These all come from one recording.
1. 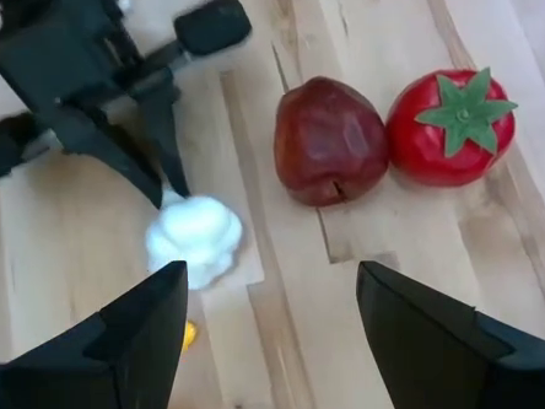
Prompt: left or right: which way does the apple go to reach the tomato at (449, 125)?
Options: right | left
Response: right

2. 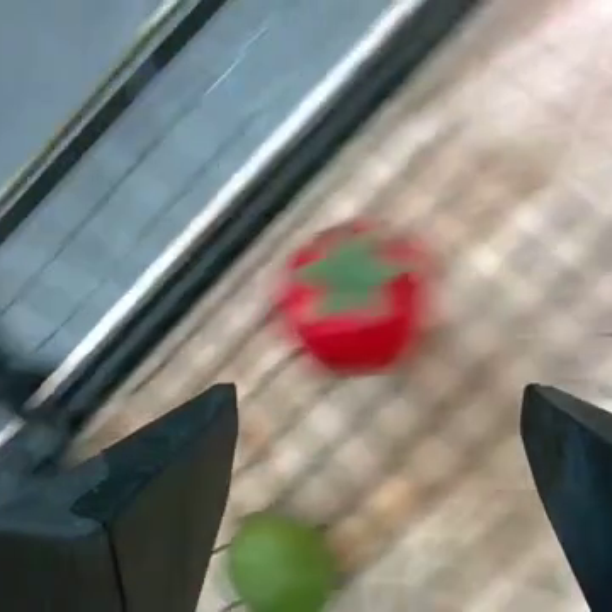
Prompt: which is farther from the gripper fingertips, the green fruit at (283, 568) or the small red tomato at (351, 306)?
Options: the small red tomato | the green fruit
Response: the green fruit

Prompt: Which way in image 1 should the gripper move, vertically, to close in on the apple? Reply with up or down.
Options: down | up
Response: up

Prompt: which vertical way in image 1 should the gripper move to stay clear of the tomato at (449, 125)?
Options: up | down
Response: down

